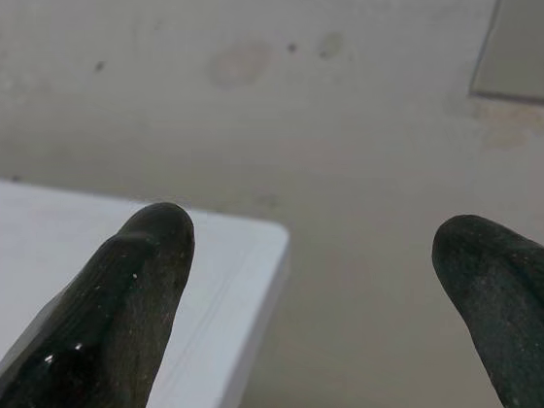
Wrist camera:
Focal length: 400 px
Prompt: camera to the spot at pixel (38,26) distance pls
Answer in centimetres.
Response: 46.9 cm or so.

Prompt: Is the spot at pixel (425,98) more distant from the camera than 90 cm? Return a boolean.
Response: False

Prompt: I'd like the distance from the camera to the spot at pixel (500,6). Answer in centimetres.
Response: I'd say 34.0 cm.

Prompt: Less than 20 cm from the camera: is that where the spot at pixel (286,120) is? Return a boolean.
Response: False

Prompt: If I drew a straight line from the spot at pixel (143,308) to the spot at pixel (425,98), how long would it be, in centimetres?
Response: Estimated: 39.3 cm.

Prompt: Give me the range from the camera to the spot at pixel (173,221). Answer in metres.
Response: It's about 0.093 m away.

